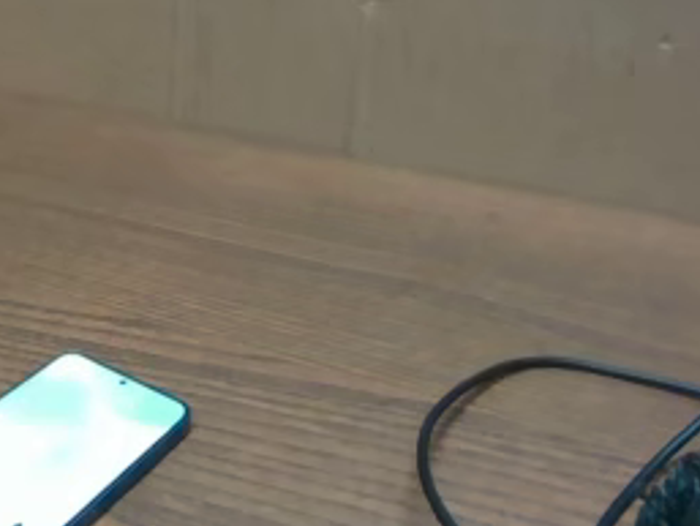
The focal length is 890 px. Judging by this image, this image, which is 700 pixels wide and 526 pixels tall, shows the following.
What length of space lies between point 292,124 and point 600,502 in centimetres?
37.6

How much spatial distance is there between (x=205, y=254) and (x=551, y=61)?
0.872 ft

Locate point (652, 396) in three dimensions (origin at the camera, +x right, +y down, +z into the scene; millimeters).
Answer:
(140, 61, 445)

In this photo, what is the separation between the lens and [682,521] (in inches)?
3.96

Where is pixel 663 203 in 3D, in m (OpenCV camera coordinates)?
(0.207, -0.042, 0.620)

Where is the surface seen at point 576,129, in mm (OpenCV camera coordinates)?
(150, -91, 612)

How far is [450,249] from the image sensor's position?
0.552 metres

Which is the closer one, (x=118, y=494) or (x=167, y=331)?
(x=118, y=494)

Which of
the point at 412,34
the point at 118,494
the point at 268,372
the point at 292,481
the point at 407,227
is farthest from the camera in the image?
the point at 412,34

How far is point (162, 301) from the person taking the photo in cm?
46.7

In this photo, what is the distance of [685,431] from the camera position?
419mm

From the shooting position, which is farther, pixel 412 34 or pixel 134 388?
pixel 412 34

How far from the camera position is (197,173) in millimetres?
613

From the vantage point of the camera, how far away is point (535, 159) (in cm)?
62.8

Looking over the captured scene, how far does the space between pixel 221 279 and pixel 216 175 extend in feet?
0.457

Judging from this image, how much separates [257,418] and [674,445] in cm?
18.0

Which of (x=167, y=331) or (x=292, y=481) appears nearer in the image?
(x=292, y=481)

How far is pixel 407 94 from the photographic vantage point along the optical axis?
63.1cm

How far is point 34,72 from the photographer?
705 mm

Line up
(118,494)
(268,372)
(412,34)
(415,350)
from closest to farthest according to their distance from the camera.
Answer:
(118,494)
(268,372)
(415,350)
(412,34)

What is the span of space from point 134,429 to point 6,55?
1.506ft

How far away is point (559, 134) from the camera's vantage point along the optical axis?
2.024 ft

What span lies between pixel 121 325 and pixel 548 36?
0.339 meters
